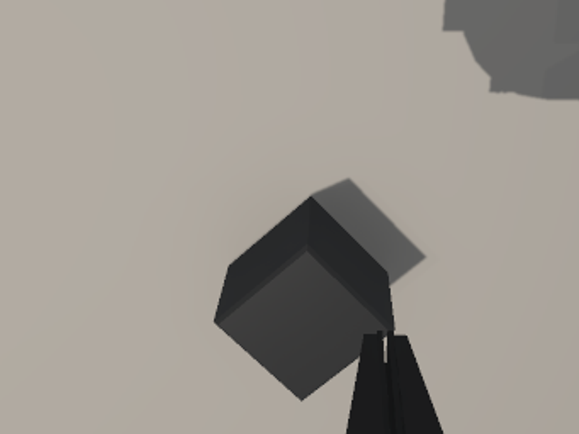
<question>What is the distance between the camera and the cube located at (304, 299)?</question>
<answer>That's 10 in.</answer>
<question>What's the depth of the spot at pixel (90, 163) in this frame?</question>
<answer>Looks like 12 in.</answer>
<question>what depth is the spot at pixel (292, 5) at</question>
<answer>10 in from the camera.</answer>
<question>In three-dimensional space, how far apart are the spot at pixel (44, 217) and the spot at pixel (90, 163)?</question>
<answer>The distance is about 1 in.</answer>
